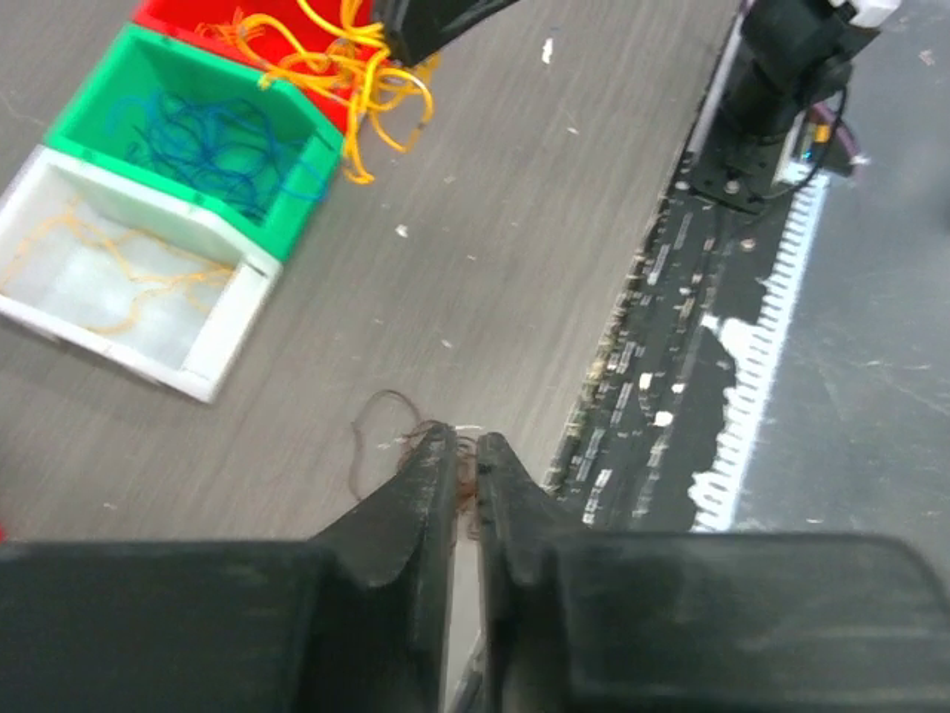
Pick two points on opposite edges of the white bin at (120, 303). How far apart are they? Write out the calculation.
True span ≈ 12.0 cm
Edge pixels: (82, 346), (149, 189)
Apparent span = √((149 − 82)² + (346 − 189)²) = 171 px
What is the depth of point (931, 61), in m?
0.627
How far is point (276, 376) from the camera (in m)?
0.502
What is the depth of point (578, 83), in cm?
59.7
